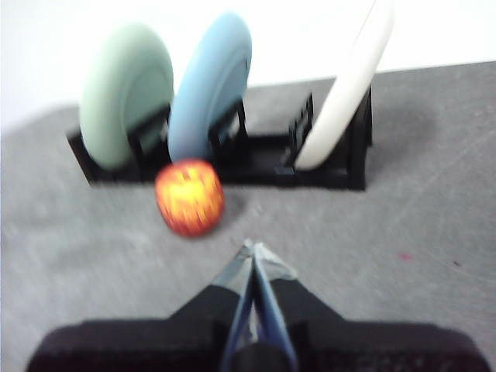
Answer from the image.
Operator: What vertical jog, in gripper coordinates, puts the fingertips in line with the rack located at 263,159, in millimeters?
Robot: It's 68mm down.
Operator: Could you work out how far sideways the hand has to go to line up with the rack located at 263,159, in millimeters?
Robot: Roughly 14mm to the right.
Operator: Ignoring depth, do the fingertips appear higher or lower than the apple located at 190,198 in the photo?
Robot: In the photo, the fingertips appear lower than the apple located at 190,198.
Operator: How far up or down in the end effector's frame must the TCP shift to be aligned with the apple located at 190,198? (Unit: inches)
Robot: Shift 2.4in down.
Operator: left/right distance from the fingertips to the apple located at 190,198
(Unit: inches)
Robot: 2.4in to the left or so.
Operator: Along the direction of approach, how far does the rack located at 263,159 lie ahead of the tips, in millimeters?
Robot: Estimated 345mm.
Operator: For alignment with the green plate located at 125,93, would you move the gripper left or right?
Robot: Left!
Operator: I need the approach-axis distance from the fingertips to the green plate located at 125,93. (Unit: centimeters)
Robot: 31.8cm more.
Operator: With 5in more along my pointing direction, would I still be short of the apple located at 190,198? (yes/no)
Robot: Yes.
